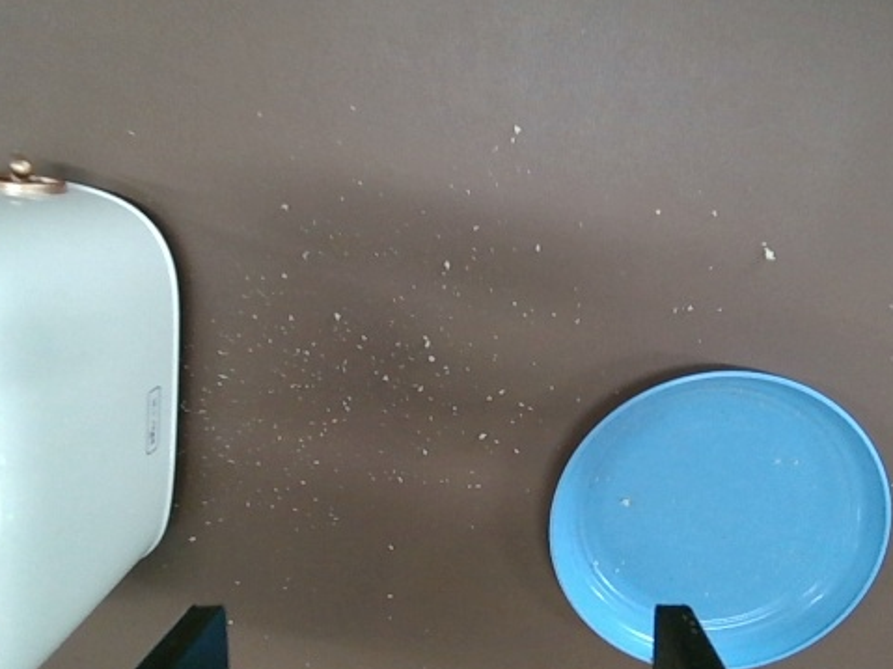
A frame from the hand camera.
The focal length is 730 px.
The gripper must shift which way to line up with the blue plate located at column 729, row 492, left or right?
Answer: right
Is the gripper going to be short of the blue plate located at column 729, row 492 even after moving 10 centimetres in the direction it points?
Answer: yes
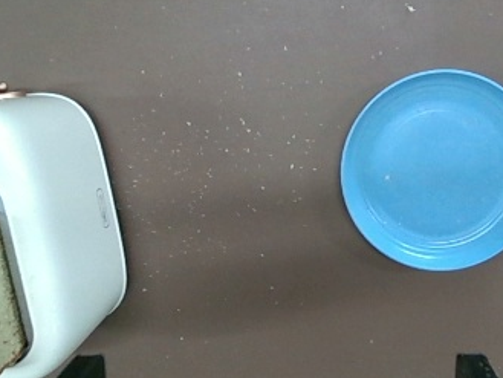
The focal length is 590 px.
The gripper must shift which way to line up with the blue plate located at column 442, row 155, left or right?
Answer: right
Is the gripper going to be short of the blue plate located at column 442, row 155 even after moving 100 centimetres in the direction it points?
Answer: no
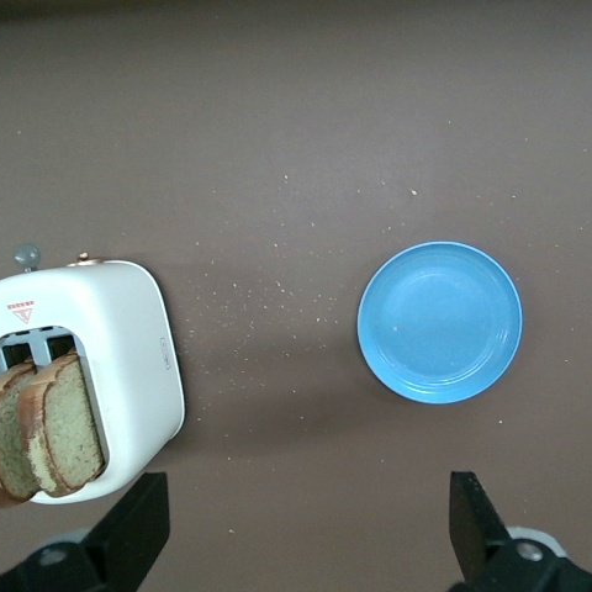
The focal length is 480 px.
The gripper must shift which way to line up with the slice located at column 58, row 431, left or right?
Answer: left
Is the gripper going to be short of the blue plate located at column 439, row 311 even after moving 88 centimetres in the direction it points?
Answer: no
